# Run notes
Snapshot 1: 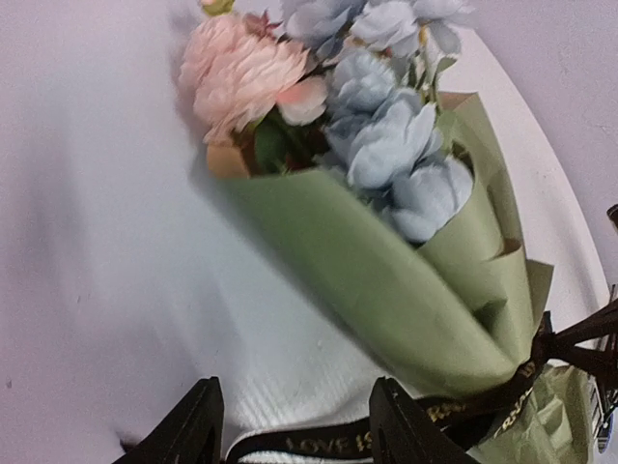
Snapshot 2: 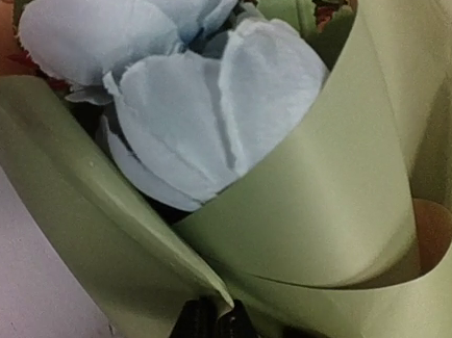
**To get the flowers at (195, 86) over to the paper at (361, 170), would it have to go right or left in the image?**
right

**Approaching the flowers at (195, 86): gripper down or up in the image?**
up

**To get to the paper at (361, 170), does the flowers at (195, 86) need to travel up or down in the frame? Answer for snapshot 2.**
down

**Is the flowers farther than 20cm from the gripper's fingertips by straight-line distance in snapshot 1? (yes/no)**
no

